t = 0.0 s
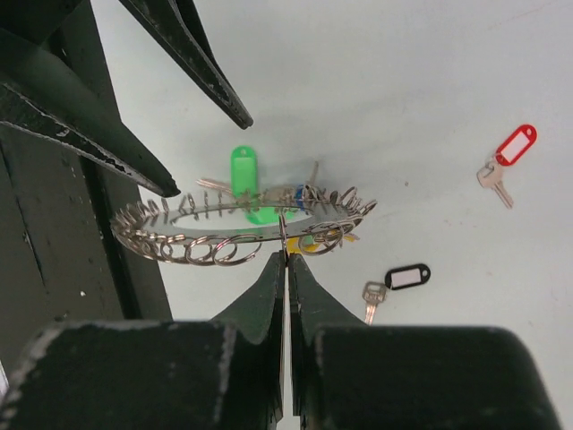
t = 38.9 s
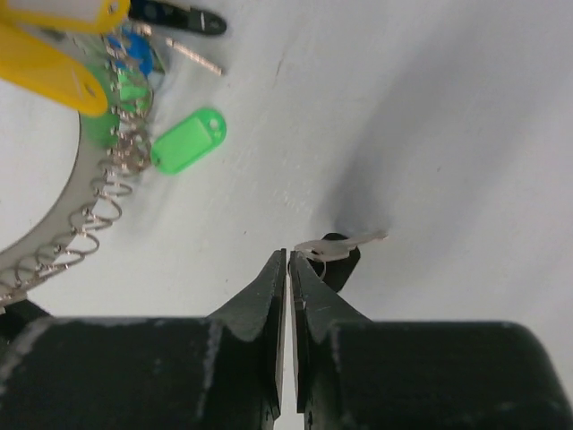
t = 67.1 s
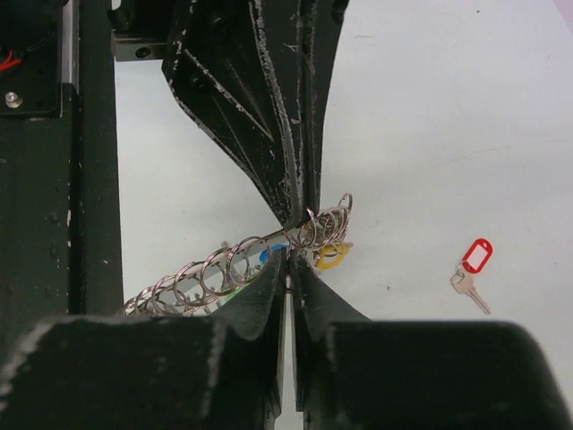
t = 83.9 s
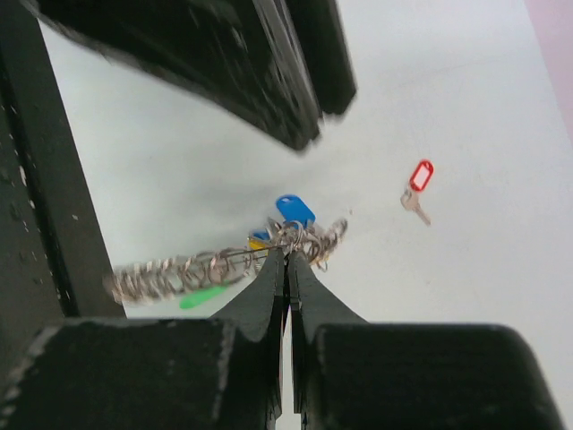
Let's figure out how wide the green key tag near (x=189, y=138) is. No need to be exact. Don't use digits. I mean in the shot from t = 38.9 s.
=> twenty-two millimetres
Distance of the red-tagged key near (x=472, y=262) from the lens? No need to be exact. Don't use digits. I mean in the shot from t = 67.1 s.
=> three hundred eighty millimetres
